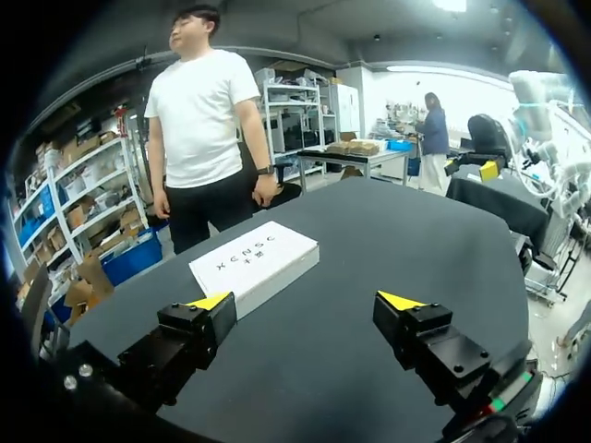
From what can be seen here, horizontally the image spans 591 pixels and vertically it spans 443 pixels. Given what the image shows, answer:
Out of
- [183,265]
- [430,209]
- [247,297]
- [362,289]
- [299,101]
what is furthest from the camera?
[299,101]

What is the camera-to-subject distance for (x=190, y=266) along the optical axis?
31.3 cm

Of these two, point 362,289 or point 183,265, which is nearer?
point 362,289

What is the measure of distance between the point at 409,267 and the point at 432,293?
0.241ft

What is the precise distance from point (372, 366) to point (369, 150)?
1.442m

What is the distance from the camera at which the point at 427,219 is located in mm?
455

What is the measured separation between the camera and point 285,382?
0.171m

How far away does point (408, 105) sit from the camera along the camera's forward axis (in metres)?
3.319

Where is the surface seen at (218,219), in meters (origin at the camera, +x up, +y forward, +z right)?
(0.037, 0.734, -0.346)

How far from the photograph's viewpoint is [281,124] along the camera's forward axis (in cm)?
262.4

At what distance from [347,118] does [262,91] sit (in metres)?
1.899

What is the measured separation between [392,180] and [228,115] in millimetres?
3088

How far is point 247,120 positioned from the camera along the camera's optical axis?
594 mm

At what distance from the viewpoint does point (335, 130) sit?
133.32 inches

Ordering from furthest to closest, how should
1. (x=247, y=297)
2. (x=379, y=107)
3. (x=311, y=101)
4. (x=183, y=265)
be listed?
1. (x=379, y=107)
2. (x=311, y=101)
3. (x=183, y=265)
4. (x=247, y=297)

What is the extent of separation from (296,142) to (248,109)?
8.503 feet

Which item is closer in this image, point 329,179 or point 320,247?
point 320,247

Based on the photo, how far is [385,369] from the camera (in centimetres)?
16.9

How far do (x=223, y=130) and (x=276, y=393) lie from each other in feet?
2.466

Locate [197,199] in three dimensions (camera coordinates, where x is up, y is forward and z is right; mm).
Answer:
(108, 656, -405)

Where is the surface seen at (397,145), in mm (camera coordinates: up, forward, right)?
(825, 1653, 930)

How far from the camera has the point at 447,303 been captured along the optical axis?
22.8 centimetres

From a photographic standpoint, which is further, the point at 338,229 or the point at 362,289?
the point at 338,229
